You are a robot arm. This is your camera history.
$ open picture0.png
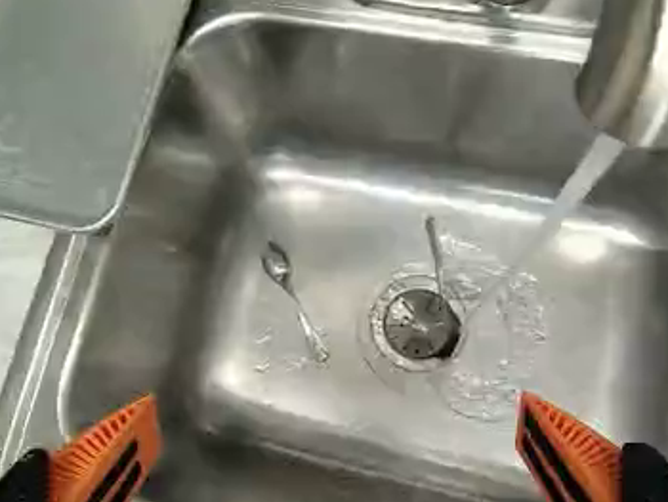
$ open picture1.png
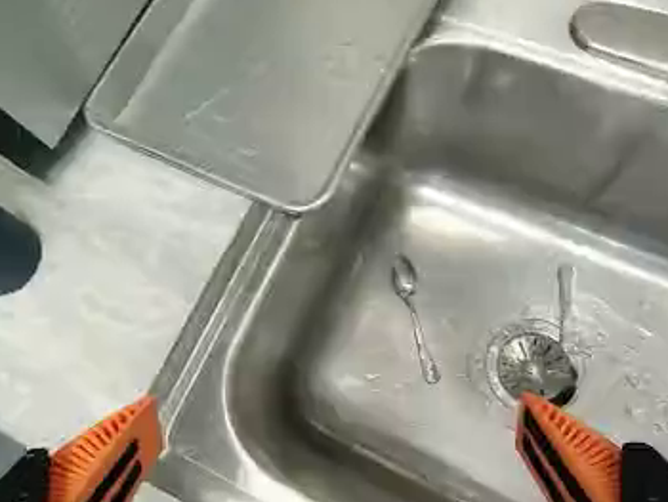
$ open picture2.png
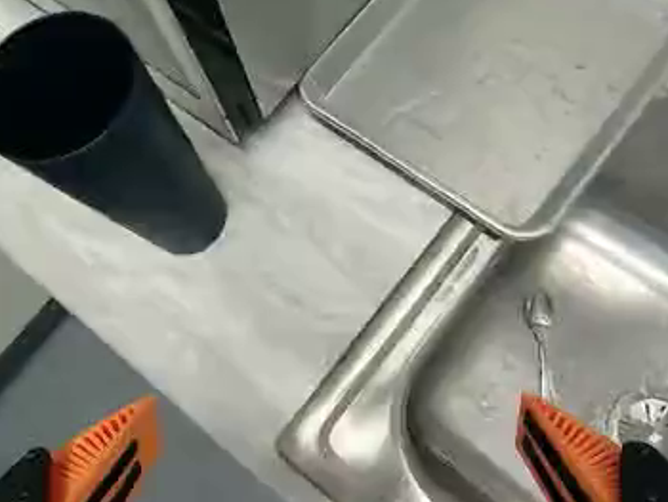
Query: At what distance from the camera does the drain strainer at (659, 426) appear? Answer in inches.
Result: 20 in.
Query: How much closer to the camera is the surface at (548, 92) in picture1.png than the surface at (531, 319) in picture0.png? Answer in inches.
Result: 3 in.
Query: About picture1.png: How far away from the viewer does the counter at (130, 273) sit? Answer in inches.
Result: 15 in.
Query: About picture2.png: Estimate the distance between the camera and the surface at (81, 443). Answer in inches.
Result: 5 in.
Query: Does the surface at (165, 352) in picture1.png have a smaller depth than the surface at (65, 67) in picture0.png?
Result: Yes.
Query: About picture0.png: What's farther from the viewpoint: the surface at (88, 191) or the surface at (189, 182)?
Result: The surface at (189, 182).
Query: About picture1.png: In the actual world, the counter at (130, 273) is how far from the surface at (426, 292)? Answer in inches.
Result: 13 in.
